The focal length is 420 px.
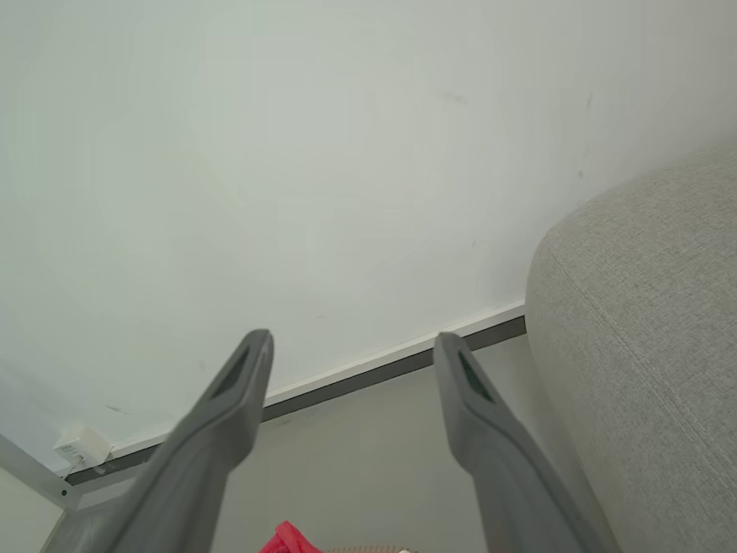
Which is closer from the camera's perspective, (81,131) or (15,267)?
(81,131)

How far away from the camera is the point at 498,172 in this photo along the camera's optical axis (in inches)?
24.90

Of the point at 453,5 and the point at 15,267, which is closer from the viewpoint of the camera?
the point at 453,5

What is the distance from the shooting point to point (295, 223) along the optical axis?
67.6 cm

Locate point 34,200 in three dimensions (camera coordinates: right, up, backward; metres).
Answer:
(-0.554, 0.127, -0.665)

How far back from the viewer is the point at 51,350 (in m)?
0.817

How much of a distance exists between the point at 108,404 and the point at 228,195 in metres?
0.608

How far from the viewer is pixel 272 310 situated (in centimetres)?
75.8

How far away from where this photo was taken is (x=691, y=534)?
0.636 ft

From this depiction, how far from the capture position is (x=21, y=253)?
0.710 metres

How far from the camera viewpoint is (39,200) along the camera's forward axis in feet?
2.179

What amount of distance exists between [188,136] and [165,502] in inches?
25.56

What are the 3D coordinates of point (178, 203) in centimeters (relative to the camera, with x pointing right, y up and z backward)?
(-30.6, 11.7, -66.3)

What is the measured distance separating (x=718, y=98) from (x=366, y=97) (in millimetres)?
488

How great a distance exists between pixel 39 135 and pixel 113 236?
6.95 inches

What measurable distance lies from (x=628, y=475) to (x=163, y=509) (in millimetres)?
289

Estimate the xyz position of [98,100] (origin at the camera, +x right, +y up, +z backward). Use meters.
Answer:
(-0.388, 0.252, -0.592)

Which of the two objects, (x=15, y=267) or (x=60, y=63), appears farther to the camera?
(x=15, y=267)

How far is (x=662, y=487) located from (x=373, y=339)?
23.31 inches

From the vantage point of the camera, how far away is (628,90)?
577 mm

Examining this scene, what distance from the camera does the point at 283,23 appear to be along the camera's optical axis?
0.548m
